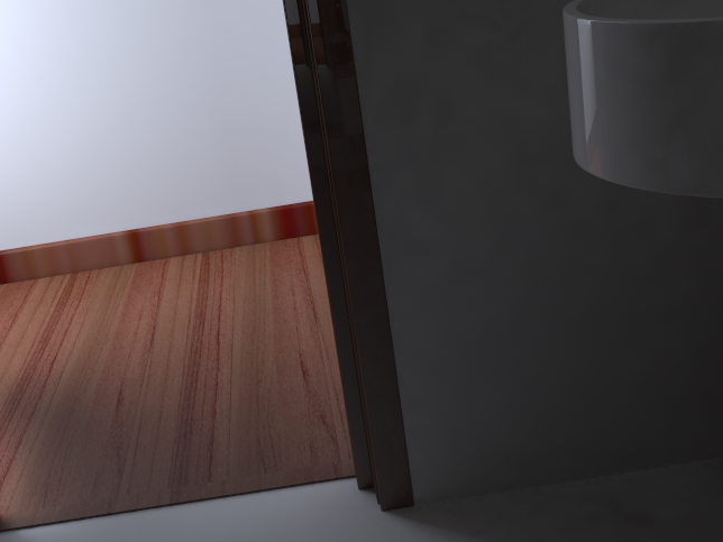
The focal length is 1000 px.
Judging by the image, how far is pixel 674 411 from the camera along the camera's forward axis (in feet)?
5.79

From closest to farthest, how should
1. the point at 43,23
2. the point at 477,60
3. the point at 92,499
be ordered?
1. the point at 477,60
2. the point at 92,499
3. the point at 43,23

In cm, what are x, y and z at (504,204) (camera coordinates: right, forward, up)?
(23, 160, 11)

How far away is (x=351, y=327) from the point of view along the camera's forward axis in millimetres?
1673

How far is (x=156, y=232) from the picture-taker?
10.4 ft

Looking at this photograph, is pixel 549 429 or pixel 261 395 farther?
pixel 261 395

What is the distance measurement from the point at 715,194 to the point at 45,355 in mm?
2023

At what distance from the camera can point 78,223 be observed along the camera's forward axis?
3.15 meters

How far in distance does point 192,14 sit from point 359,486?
5.59 feet

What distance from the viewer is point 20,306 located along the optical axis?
9.69 ft

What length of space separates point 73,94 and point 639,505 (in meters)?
2.09

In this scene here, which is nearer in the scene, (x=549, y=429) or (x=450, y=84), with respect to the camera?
(x=450, y=84)

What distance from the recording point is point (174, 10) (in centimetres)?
296

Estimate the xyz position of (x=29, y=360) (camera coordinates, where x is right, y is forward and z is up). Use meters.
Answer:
(-0.87, 2.56, -0.24)

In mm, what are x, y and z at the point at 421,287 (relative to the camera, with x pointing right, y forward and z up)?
(97, 1639, -27)

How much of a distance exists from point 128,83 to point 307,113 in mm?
1591

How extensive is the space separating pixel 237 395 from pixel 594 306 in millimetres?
889

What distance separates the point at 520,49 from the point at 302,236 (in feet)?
5.82

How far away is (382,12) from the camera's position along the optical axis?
1479 mm

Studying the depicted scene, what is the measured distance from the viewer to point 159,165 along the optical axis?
3.12 meters

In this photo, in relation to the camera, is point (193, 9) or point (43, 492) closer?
point (43, 492)

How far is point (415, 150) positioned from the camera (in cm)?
156

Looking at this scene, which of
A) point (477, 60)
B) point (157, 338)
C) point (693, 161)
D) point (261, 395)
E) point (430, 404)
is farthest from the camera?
point (157, 338)
